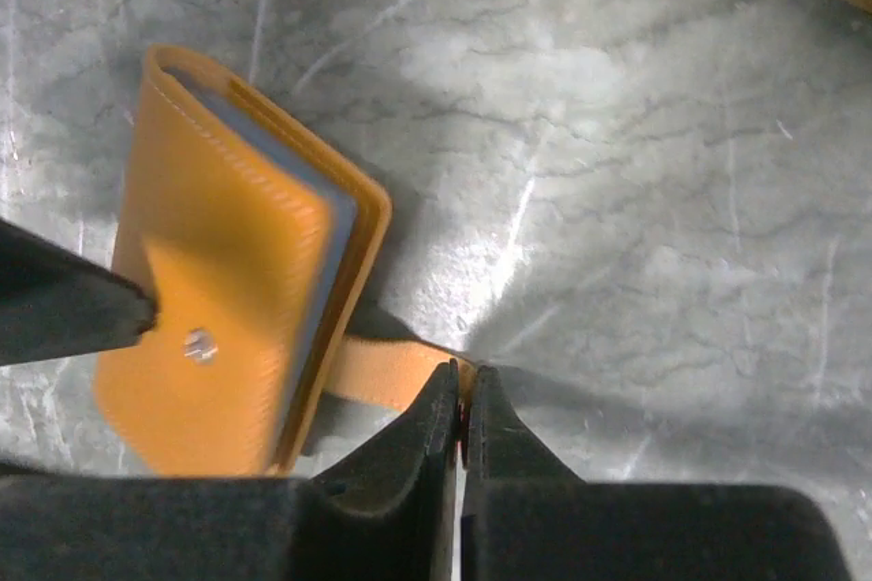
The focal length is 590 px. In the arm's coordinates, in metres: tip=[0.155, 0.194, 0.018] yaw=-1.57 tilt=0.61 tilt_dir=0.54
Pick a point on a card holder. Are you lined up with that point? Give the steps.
Card holder: at (245, 250)
Going straight down, the gripper lands at: (480, 363)
Offset right in the image ~ -0.038 m
Offset up in the image ~ 0.036 m
Image right, in the arm's axes = (cos(yaw), sin(yaw)) = (cos(-1.57), sin(-1.57)) = (0.001, -1.000)
Image up, in the arm's axes = (-sin(yaw), cos(yaw)) = (1.000, 0.001)
Move = offset right * image right + offset up * image up = -0.038 * (0.001, -1.000) + 0.036 * (1.000, 0.001) = (0.036, 0.038) m
New position = tip + move = (0.155, 0.194) + (0.036, 0.038) = (0.191, 0.232) m
Distance to move = sqrt(0.036**2 + 0.038**2) = 0.052 m
Lined up (within 0.02 m)? 0.052 >= 0.02, so no
